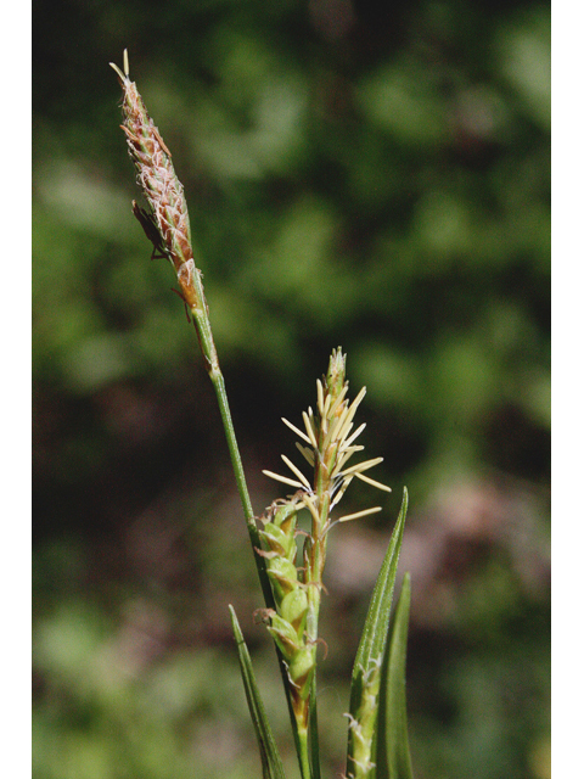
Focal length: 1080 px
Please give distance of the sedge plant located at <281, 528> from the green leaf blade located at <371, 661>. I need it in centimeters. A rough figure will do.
2 cm.
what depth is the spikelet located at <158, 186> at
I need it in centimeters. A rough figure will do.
10 cm.
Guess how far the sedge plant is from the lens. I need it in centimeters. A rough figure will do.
10 cm.
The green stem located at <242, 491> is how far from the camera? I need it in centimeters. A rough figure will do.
10 cm.
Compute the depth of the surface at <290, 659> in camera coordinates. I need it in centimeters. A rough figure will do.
11 cm.
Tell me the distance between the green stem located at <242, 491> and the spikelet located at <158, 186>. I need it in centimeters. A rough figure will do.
3 cm.
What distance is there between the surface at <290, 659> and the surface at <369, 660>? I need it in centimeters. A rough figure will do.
1 cm.
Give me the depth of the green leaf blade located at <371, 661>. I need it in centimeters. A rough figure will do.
11 cm.
